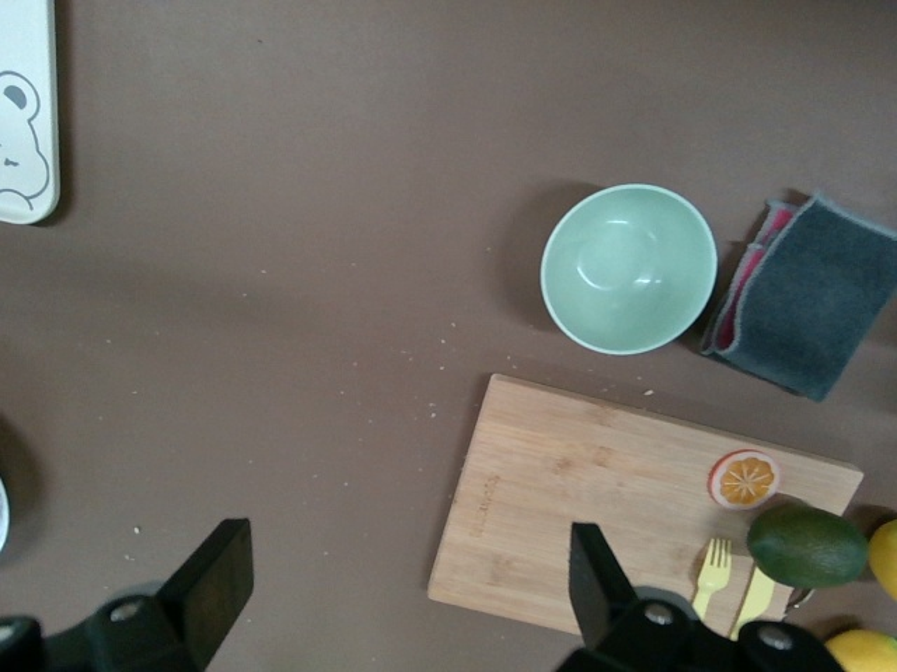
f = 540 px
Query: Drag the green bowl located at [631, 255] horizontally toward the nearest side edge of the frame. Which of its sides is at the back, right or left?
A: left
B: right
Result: A
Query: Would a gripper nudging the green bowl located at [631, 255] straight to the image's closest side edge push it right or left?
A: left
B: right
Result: B
